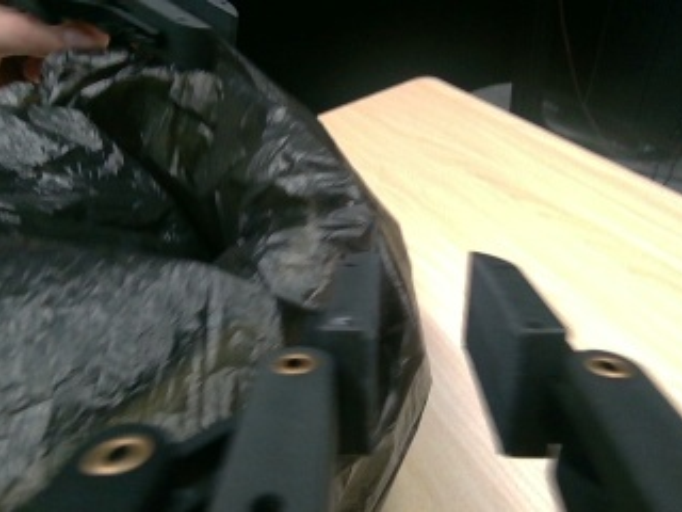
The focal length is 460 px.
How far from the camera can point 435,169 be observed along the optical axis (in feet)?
1.587

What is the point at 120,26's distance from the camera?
0.709 feet

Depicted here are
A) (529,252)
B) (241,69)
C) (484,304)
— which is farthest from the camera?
(529,252)

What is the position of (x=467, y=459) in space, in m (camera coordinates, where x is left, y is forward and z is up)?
(-0.075, 0.265, -0.119)

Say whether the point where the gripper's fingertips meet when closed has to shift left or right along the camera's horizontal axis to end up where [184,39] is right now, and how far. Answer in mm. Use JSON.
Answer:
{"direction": "left", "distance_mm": 87}

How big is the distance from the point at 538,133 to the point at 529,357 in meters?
0.500

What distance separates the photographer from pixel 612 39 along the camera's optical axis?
134.2cm

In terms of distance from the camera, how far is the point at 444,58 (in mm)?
1408

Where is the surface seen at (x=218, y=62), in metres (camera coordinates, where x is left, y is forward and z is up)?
(0.056, 0.218, 0.089)

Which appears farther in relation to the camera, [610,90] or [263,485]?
[610,90]

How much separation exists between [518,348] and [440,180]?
0.415 m

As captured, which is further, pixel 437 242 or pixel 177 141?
pixel 437 242

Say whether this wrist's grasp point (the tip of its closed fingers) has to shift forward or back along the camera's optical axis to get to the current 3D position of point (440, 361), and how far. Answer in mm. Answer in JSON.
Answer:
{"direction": "forward", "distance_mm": 204}

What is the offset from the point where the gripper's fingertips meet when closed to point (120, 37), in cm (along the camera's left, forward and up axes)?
(11.9, 11.0, 10.8)

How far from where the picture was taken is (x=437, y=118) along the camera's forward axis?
56.1cm

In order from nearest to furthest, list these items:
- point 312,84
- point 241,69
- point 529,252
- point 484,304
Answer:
point 484,304 → point 241,69 → point 529,252 → point 312,84

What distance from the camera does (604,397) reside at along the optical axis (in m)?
0.058

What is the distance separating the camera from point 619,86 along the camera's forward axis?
1.405 metres

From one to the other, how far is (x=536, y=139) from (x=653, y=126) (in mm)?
1247

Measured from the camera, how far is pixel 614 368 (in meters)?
0.065

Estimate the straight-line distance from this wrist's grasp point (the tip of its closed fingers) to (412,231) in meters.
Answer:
0.312

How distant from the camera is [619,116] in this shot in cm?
145.9

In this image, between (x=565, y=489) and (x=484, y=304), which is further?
(x=484, y=304)

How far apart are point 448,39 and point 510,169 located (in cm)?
108.8

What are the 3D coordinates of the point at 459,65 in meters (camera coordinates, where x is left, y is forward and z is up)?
(-0.379, 1.448, 0.608)

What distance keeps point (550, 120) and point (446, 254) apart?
1.459 metres

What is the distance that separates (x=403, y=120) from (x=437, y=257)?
0.813ft
